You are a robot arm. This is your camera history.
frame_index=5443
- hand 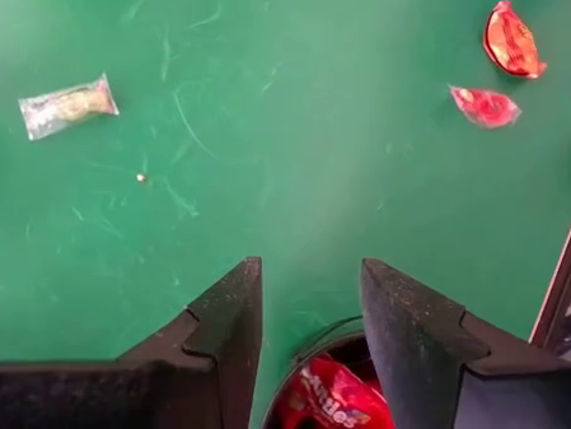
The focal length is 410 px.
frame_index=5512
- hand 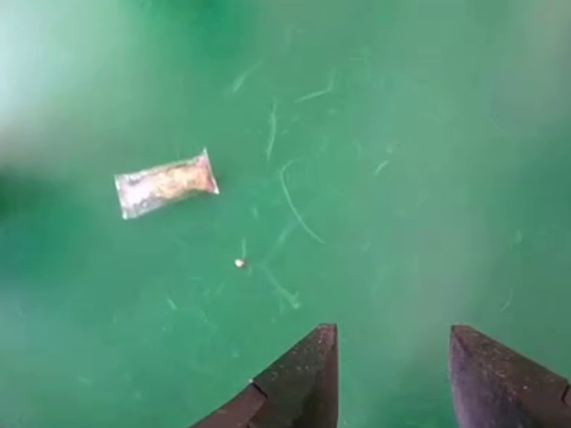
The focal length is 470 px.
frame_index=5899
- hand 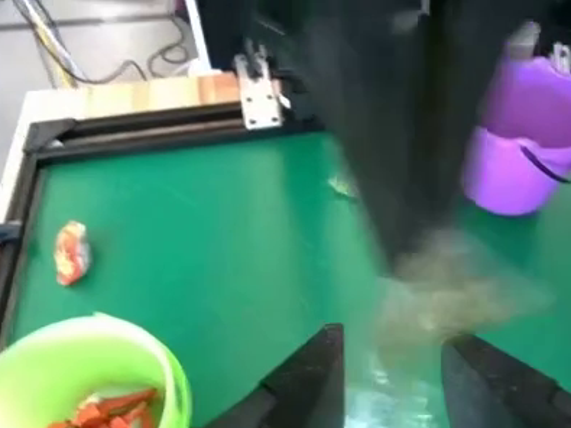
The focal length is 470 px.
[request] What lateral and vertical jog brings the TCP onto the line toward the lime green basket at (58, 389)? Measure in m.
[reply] left by 0.256 and down by 0.175
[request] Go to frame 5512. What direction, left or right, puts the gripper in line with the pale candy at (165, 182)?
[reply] left
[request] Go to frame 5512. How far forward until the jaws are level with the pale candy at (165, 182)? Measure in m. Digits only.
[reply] 0.271
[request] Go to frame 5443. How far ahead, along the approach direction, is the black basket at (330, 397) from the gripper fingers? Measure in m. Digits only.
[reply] 0.129
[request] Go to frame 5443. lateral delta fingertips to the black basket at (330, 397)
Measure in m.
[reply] right by 0.027
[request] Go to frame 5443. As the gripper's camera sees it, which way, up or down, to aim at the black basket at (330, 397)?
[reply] down
